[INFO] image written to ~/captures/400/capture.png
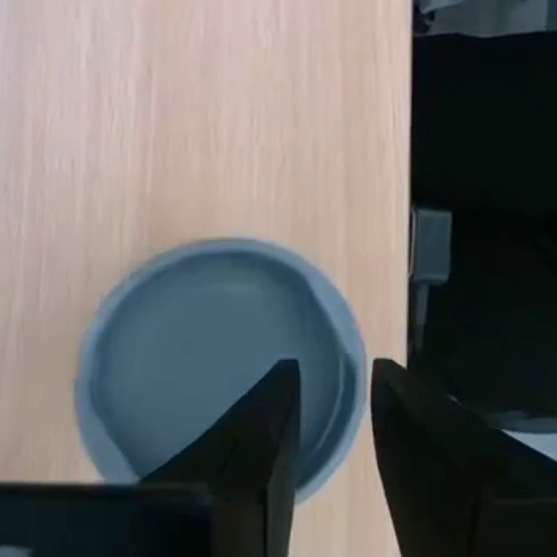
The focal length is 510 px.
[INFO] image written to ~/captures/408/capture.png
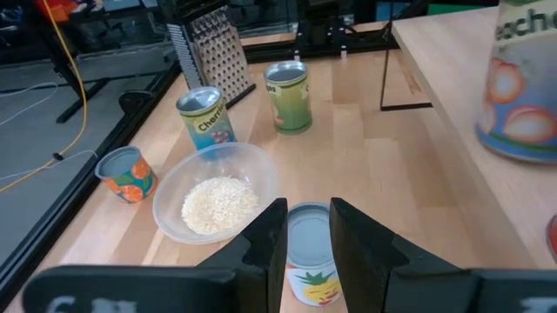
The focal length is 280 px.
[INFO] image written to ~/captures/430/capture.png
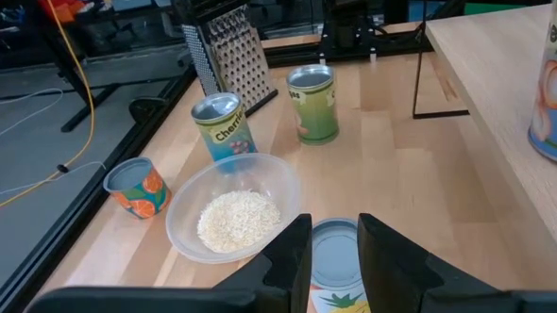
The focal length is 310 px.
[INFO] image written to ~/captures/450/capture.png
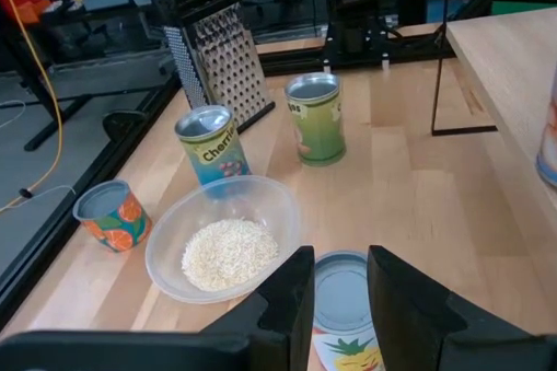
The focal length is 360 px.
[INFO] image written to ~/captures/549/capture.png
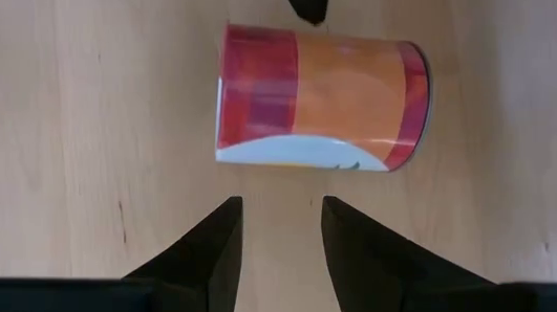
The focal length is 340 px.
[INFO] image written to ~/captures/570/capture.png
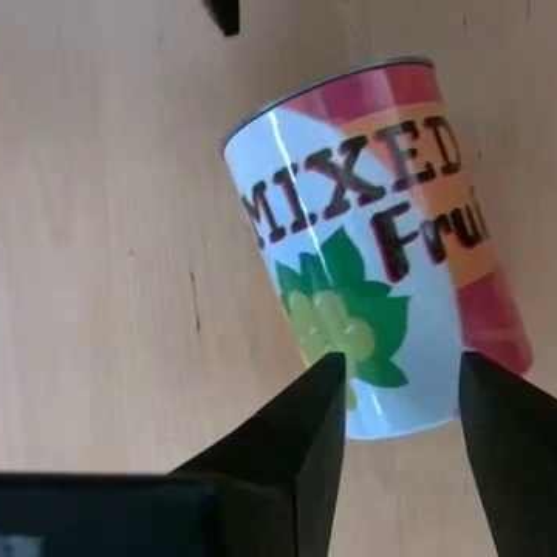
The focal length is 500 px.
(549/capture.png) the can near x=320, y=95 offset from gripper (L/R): right 2 cm
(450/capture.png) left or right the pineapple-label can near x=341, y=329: right
